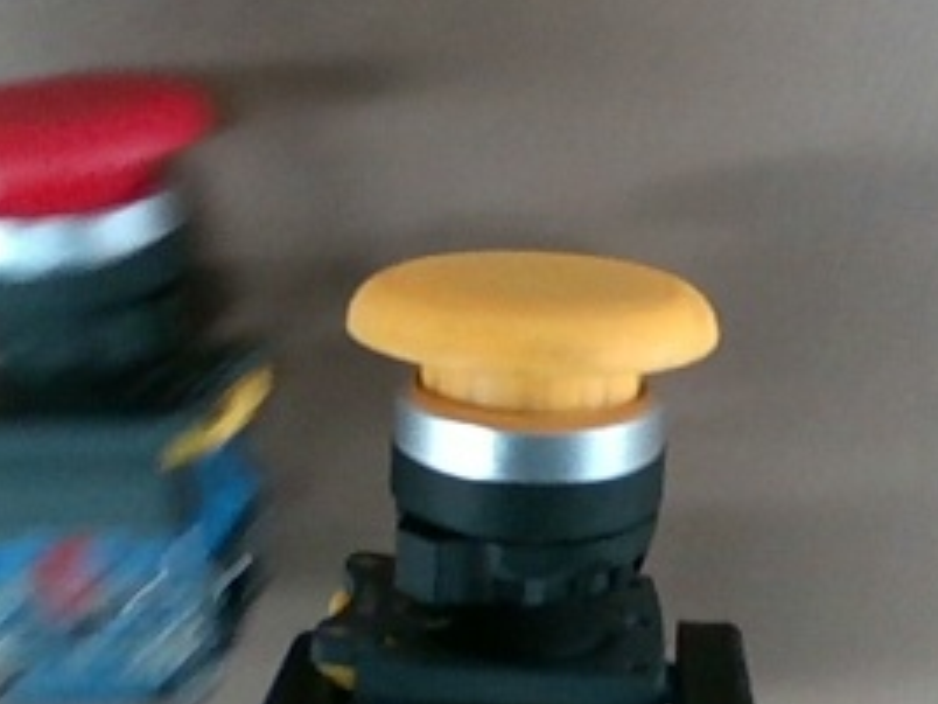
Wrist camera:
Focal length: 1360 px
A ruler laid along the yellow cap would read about 0.039 m.
